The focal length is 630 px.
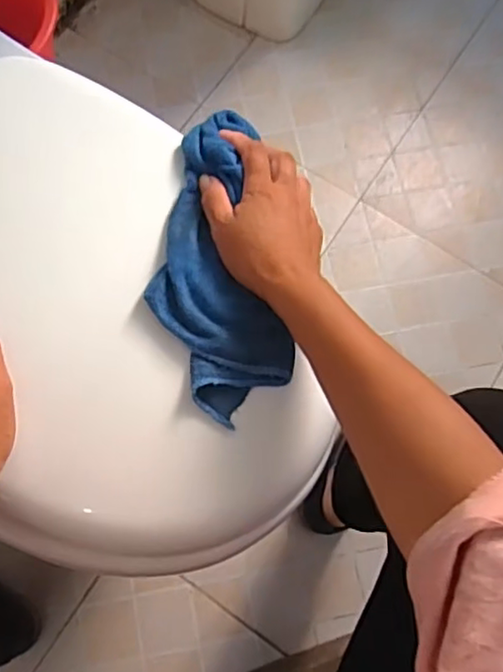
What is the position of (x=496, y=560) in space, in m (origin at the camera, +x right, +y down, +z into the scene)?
(0.102, 0.094, 0.279)

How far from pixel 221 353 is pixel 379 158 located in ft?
2.280

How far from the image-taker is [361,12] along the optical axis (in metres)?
1.116

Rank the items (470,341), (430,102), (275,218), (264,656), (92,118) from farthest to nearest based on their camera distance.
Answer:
1. (430,102)
2. (470,341)
3. (264,656)
4. (92,118)
5. (275,218)

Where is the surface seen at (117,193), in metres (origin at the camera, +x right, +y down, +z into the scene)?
(-0.111, -0.116, 0.503)

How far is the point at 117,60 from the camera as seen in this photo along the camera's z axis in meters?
1.039

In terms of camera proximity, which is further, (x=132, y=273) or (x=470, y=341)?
(x=470, y=341)

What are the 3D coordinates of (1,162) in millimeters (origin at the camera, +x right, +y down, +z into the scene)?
(-207, -144, 499)

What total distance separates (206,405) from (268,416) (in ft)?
0.145

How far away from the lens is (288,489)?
452 millimetres

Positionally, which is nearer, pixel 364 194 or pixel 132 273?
pixel 132 273

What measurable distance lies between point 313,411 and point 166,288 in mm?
139

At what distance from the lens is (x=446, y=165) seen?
1.033m

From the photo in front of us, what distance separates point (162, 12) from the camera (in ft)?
3.506

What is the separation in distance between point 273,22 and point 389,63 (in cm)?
21.1

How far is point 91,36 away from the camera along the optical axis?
105.2cm

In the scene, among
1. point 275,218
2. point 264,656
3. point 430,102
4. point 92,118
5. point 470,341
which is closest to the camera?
point 275,218

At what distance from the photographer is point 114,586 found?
0.808 m

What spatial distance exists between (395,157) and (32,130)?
26.59 inches

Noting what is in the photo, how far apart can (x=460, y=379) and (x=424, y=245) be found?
0.684 ft

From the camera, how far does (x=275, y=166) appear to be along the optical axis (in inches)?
19.14

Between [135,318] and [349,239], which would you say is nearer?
[135,318]

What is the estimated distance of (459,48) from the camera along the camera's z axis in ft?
3.593
